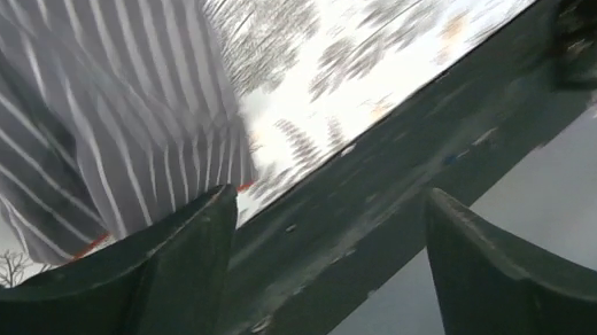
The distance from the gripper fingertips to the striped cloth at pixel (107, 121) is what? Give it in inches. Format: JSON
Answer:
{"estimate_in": 3}
